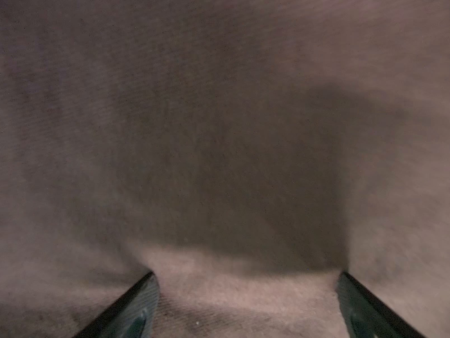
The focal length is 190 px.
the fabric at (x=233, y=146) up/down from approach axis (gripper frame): 6 centimeters up.
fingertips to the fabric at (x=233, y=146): 6 centimeters.
